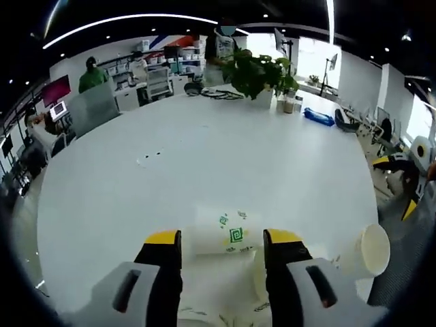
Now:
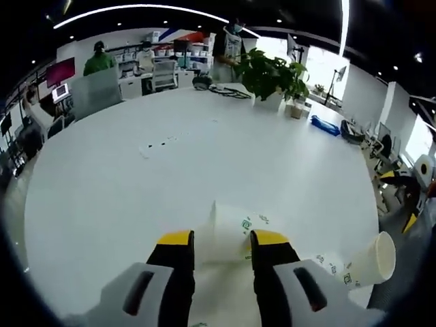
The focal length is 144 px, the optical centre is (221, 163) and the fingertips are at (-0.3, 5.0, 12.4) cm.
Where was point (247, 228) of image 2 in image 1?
[224, 223]
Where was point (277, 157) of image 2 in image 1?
[268, 154]
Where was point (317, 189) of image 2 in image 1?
[310, 182]
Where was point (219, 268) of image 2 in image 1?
[209, 261]
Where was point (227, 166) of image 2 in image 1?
[218, 169]
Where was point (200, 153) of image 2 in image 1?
[193, 159]
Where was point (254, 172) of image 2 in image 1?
[245, 171]
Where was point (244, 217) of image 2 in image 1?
[222, 214]
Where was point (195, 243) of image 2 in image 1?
[182, 242]
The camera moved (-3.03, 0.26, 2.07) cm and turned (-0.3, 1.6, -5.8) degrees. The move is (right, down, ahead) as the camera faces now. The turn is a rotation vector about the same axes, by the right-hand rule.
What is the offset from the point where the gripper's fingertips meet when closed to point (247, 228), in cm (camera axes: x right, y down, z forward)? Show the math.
Match in image 1: (224, 223)
Lens distortion: small
With the camera's turn undone = (224, 223) rotated by (0.3, -1.6, 5.8) degrees = (214, 222)
Parallax in x = 214 − 247 = -33 px
Pixels from centre = 214 − 221 = -7 px
Depth = (focal length × move right − pixels from centre × move ahead) / parallax = (144 × (-3.03) − (-7) × 2.07) / (-33) = (-436.32 − (-14.49)) / (-33) = -421.83 / (-33) = 12.8 cm
Right of the camera ≈ 2.5 cm
Down from the camera ≈ 6.4 cm
Offset = (right, down, depth) − fingertips = (2.5, 6.4, 12.8) − (-0.3, 5.0, 12.4) = (2.8, 1.4, 0.4) cm
Between the fingers? maybe
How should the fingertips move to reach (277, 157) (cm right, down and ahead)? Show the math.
Match in image 1: (268, 154)
Lens distortion: too large to triangulate
Depth by eye ≈ 33.7 cm
Right of the camera ≈ 13.8 cm
Down from the camera ≈ -1.5 cm
Offset = (right, down, depth) − fingertips = (13.8, -1.5, 33.7) − (-0.3, 5.0, 12.4) = (14.1, -6.5, 21.3) cm
Between the fingers? no
